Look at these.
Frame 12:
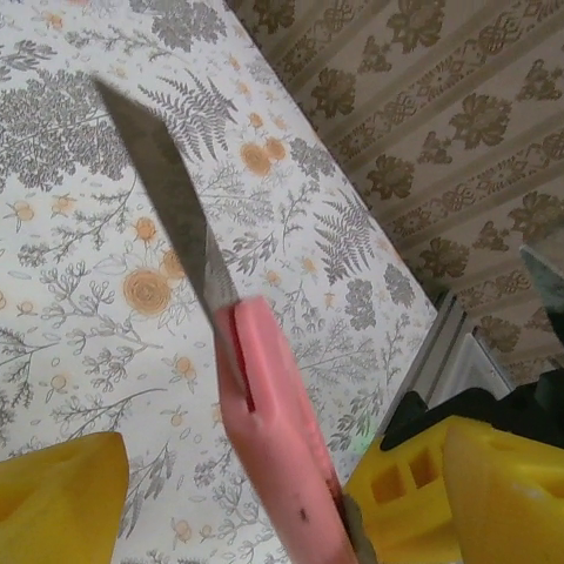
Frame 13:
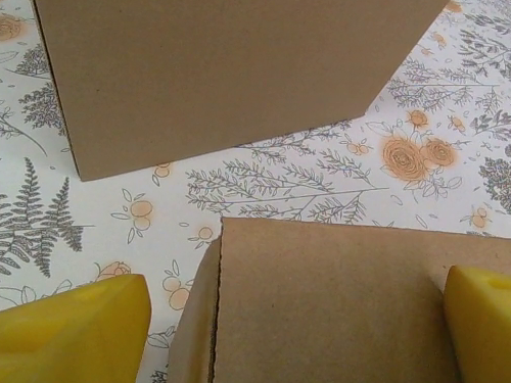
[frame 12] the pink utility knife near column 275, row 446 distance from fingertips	1.4cm.
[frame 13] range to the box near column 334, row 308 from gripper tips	1.1cm.
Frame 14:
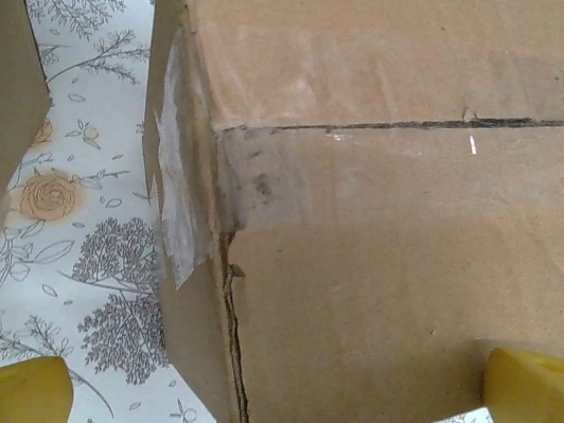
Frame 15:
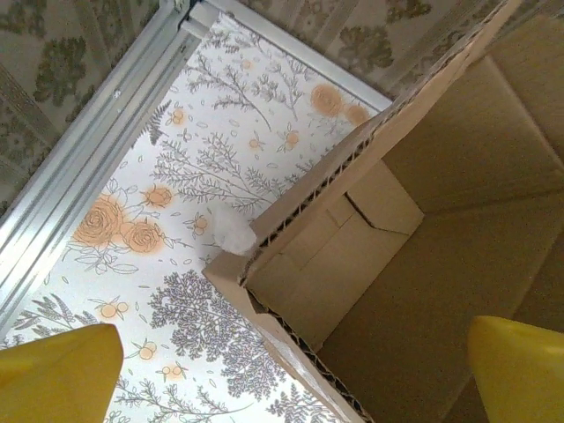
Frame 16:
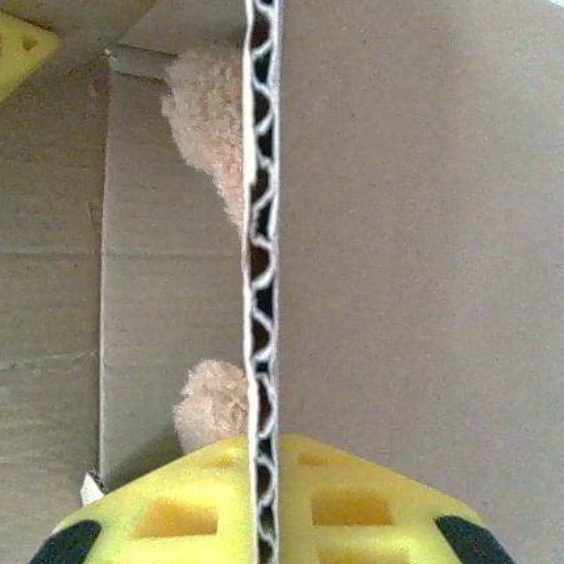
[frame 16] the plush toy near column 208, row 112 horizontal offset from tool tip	Left: 1.8cm.
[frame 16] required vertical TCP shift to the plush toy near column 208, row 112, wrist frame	Up: 4.3cm.
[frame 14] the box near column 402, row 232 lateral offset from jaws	Right: 2.9cm.
